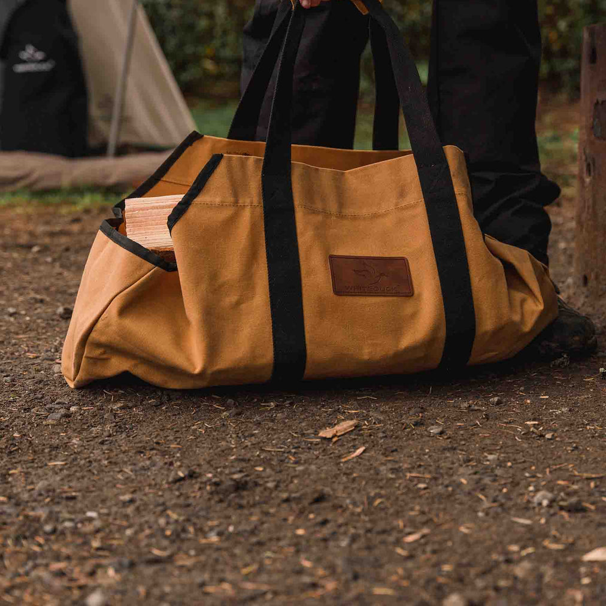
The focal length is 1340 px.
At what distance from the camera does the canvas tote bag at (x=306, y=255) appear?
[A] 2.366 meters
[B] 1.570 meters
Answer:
B
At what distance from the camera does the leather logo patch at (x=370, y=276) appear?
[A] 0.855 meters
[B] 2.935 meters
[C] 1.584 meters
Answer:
C
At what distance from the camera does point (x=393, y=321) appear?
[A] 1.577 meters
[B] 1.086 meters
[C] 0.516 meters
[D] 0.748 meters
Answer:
A
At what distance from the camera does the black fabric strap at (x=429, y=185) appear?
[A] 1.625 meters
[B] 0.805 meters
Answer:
A
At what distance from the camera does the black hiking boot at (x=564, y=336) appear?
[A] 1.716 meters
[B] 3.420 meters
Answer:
A
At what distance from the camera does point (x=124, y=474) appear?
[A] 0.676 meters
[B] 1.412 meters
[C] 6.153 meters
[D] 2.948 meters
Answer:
B
